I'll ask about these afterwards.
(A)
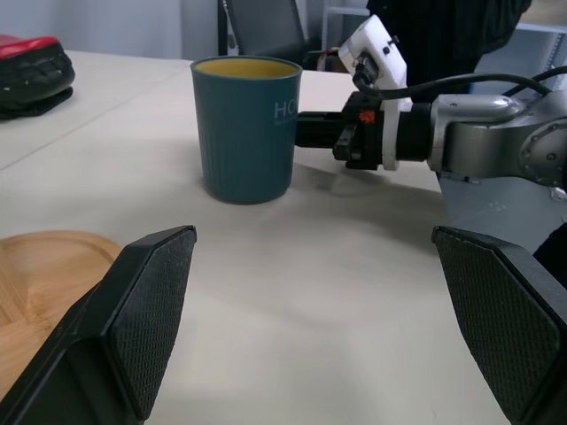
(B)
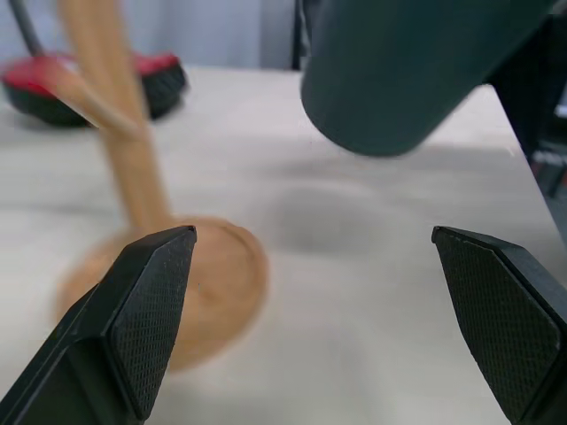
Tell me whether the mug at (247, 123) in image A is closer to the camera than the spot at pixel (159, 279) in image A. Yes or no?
No.
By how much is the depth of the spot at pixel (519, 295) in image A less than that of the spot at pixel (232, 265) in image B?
16.1 centimeters.
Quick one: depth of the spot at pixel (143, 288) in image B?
Approx. 6.7 centimeters.
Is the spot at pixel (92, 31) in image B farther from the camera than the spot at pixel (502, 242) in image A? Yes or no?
Yes.
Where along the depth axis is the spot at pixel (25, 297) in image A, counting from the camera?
Approx. 18.0 centimeters.
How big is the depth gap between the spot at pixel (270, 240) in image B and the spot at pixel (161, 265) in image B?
Approx. 18.4 centimeters.
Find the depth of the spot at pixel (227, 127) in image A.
Approx. 24.3 centimeters.
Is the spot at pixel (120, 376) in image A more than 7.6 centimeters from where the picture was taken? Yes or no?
No.
